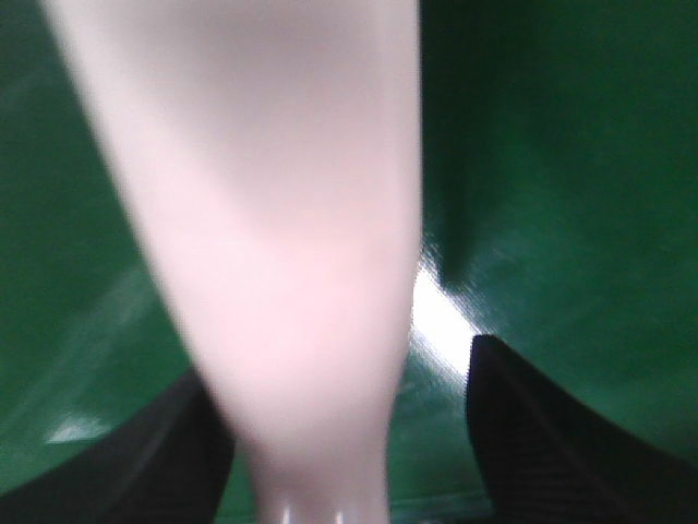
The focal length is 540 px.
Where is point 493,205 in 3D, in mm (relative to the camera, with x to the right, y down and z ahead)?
(37, -10, 140)

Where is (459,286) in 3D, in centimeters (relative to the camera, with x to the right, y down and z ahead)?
(3.1, 1.2, 15.1)

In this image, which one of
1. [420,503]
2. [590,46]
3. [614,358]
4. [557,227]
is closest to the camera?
[590,46]

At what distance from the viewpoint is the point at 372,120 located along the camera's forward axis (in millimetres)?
77

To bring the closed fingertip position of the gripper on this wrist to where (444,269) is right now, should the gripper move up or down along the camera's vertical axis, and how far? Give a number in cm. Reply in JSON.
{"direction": "up", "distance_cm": 2.3}

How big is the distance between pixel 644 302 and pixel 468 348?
0.05 metres

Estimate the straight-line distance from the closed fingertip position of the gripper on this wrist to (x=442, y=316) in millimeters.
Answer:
45

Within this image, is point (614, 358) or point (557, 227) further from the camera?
point (614, 358)

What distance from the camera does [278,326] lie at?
8.4cm

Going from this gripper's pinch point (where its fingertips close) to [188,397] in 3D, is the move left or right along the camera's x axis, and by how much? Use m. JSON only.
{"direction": "left", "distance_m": 0.027}

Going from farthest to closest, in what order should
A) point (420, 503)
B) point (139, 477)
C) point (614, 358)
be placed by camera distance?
1. point (420, 503)
2. point (614, 358)
3. point (139, 477)

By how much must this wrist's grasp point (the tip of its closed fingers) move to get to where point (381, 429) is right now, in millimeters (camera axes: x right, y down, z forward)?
(6, 5, -17)

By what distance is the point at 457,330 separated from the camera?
158mm

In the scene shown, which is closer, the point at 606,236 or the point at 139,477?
the point at 139,477

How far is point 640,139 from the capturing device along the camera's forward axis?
13.3 centimetres

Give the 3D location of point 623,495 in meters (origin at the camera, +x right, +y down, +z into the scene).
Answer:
(0.031, 0.029, 0.062)

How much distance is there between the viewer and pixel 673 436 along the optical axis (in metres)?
0.18

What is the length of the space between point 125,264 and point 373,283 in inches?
3.70

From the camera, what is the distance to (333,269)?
0.266 feet

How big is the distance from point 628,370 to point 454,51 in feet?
0.38

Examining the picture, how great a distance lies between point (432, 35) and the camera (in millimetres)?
119

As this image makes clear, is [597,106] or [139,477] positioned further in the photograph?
[597,106]

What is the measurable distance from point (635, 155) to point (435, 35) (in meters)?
0.06

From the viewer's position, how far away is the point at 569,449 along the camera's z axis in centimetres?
7.4

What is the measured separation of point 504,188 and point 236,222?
85mm

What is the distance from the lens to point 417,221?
0.10 m
